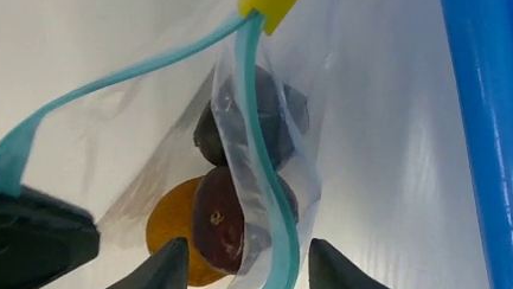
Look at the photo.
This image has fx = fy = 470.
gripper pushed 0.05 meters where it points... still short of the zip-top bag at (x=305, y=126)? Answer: yes
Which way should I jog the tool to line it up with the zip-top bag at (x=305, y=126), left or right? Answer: right
